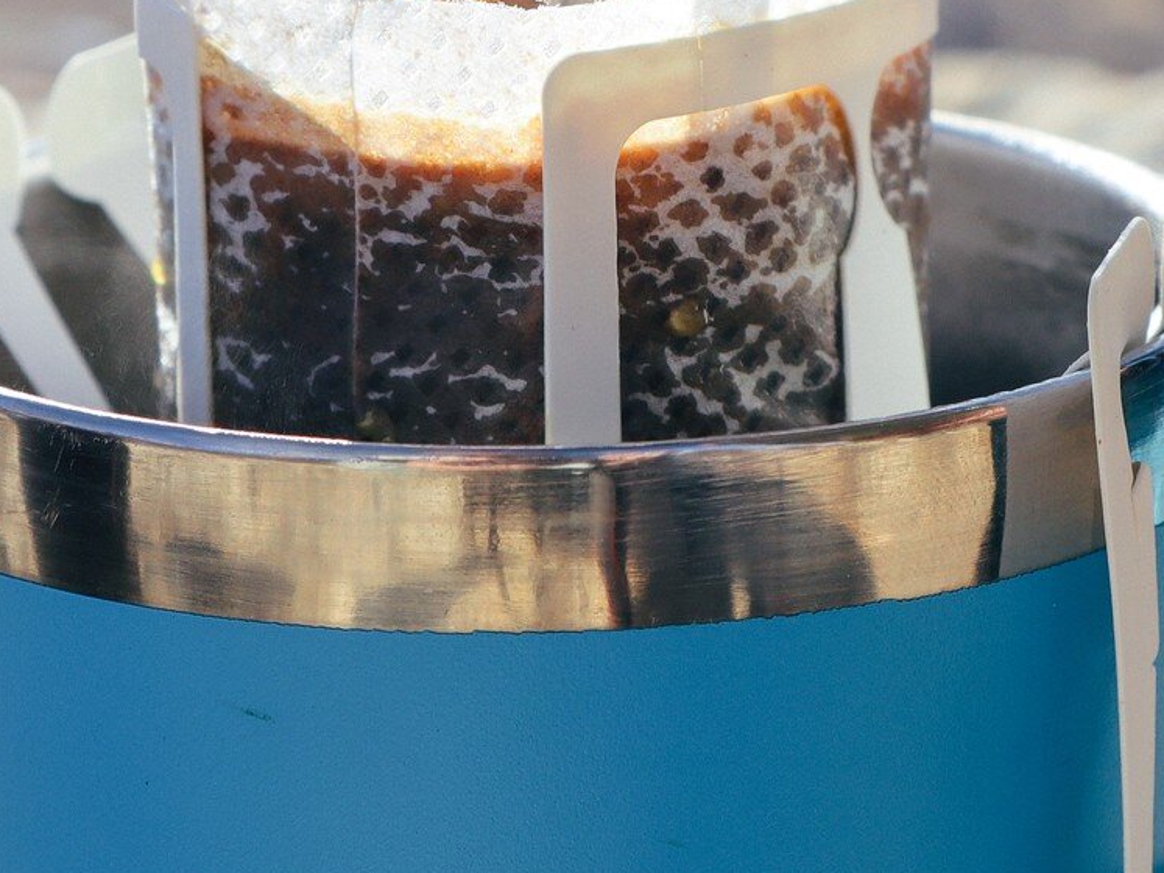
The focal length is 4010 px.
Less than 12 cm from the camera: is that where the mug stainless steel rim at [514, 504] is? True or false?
false
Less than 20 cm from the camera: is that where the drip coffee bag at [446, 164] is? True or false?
false
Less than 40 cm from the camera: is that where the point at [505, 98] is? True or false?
true
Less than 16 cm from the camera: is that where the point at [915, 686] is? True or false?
false
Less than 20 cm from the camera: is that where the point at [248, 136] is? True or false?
false
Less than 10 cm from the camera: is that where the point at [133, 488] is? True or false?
false
